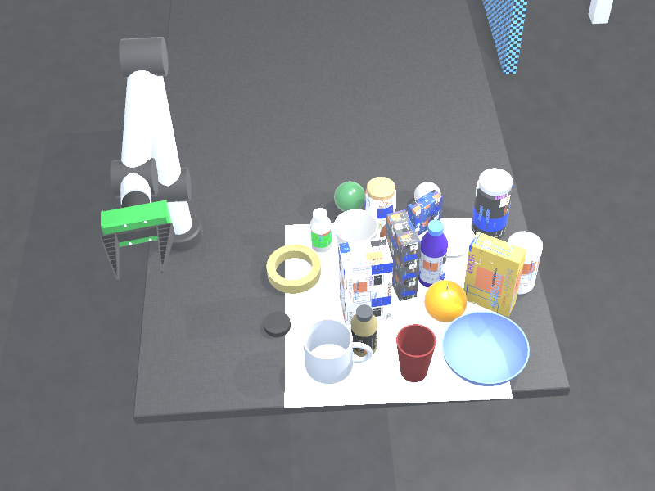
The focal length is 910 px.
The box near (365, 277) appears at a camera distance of 1.67m.
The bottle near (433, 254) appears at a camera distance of 1.75m.
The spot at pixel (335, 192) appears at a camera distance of 1.94m.
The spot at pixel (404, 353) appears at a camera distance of 1.61m.
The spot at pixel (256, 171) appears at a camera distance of 2.06m.
